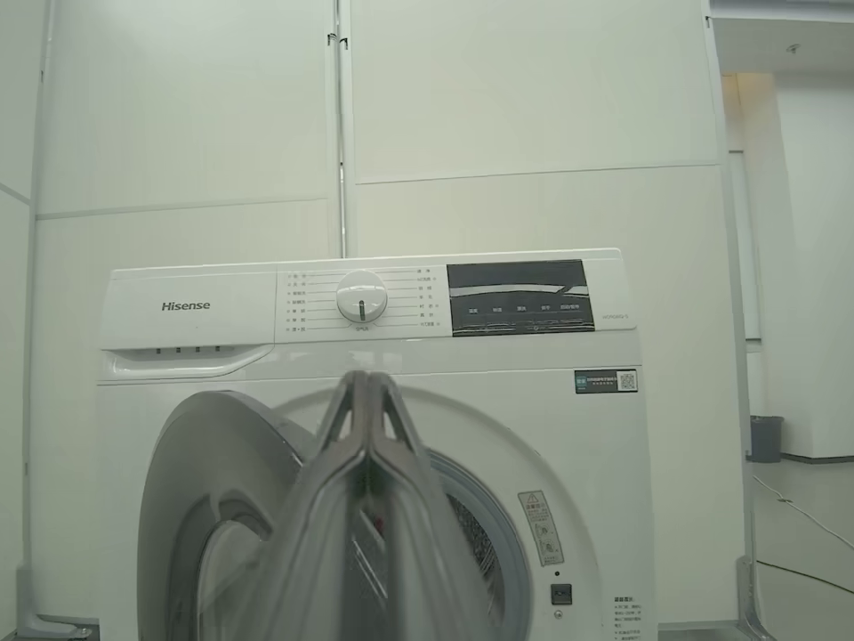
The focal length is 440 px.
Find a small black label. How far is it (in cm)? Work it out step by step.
Position in the image: (597, 381)
Endpoints: (575, 382), (637, 380)
Span in pixels = √((637 − 575)² + (382 − 380)²) = 62 px
Physical span ≈ 6.0 cm
Depth = focal length × physical span ÷ span in pixels = 440 × 6.0 ÷ 62 = 42.6 cm
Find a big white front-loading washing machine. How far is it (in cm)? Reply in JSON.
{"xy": [498, 332], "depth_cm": 42.2}
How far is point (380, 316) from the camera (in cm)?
42.8
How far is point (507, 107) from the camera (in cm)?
93.6
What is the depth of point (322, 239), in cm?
94.6
